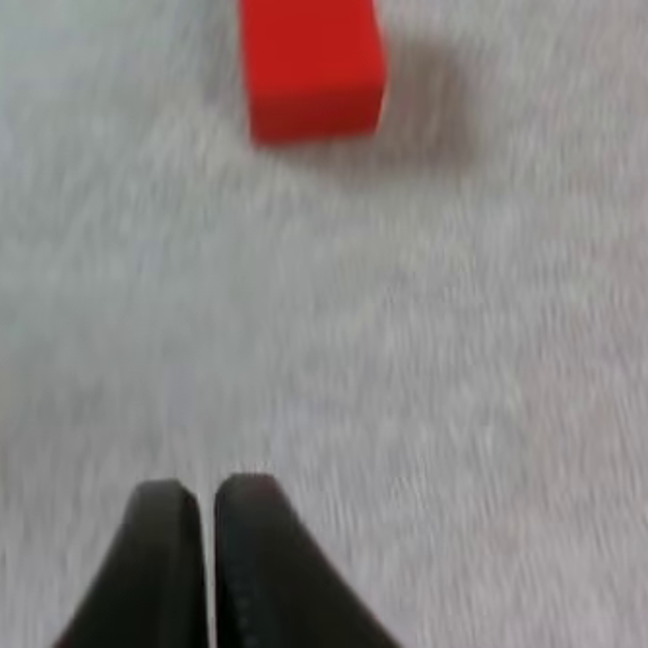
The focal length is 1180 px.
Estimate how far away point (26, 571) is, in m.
0.336
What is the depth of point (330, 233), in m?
0.356
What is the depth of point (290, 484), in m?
0.335
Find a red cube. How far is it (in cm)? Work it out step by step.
Location: (315, 61)
Edges: (242, 60), (381, 44)
Apparent size = √((381 − 242)² + (60 − 44)²) = 140 px
Actual size ≈ 3.9 cm
Distance = focal length × actual size / apparent size = 1180 × 3.9 / 140 = 32.9 cm
